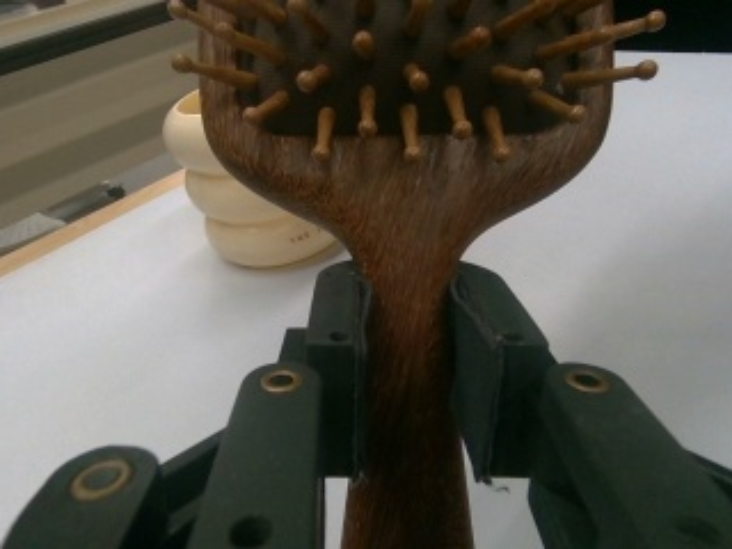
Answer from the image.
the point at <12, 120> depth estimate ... 118.0 centimetres
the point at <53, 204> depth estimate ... 130.6 centimetres
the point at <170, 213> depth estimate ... 41.2 centimetres
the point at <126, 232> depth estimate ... 39.8 centimetres
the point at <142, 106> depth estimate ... 137.5 centimetres
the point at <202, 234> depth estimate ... 37.1 centimetres
